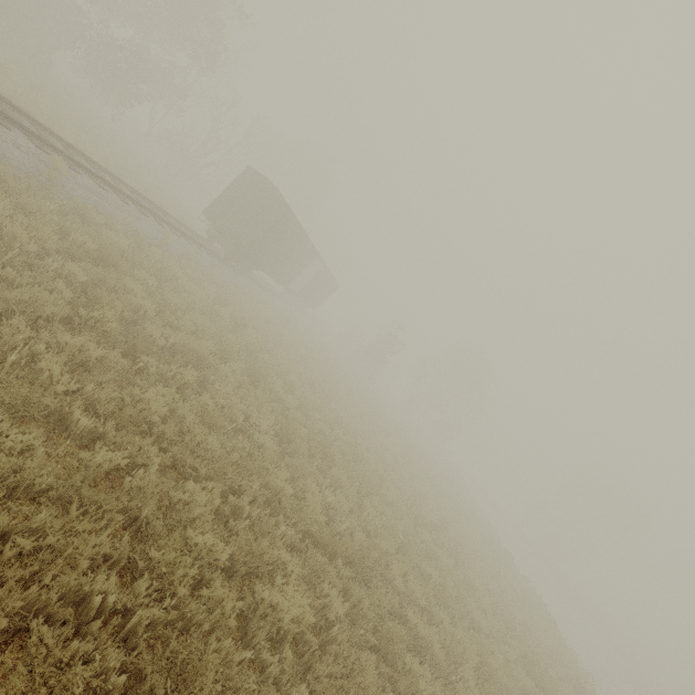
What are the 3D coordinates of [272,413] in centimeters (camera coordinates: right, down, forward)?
(-207, 181, 967)

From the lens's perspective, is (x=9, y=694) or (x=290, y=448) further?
(x=290, y=448)

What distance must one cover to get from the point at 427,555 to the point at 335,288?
2877 centimetres

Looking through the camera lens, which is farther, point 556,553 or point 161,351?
point 556,553

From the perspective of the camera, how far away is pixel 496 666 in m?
7.97

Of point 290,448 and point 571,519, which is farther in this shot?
point 571,519

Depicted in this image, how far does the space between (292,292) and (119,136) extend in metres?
18.8

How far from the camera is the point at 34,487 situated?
11.3 feet

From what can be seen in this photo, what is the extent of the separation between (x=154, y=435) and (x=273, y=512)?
107 inches

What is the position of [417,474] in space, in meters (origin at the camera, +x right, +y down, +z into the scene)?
(3.96, 7.26, 20.31)

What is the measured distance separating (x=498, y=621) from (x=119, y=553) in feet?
42.3

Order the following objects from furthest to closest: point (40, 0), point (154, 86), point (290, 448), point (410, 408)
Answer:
point (410, 408) → point (154, 86) → point (40, 0) → point (290, 448)

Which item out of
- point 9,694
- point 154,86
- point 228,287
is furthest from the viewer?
point 154,86

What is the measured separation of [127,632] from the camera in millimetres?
3209

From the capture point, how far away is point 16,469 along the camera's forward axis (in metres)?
3.41

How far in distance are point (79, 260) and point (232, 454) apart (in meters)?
5.71

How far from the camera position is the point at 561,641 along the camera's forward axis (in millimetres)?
15971

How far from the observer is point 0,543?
3013 mm

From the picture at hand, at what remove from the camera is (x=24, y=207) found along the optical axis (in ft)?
23.6

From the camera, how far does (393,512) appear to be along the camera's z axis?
11.6m

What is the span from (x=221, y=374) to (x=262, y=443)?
213 cm

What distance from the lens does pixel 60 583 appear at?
2979 mm
